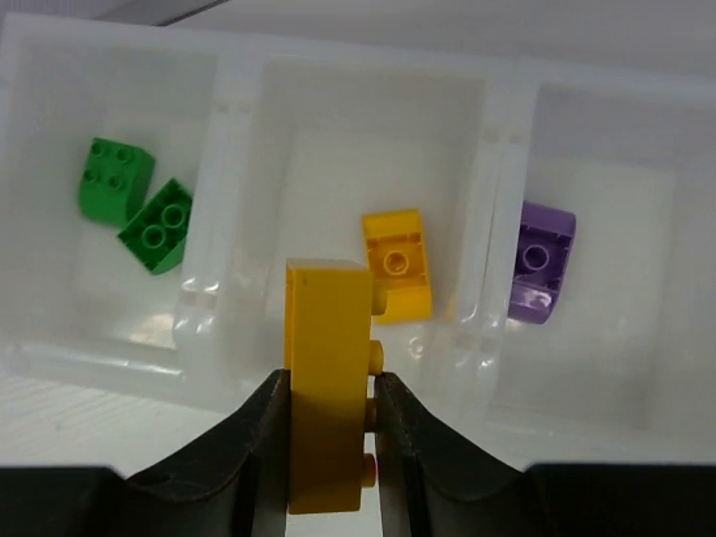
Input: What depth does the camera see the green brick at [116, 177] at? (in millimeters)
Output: Roughly 293mm from the viewpoint.
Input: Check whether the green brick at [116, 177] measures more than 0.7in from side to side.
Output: yes
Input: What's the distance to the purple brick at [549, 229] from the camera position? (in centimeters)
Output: Estimated at 26.6cm.
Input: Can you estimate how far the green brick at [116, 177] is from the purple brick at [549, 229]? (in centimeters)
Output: About 24.0cm, straight-line.
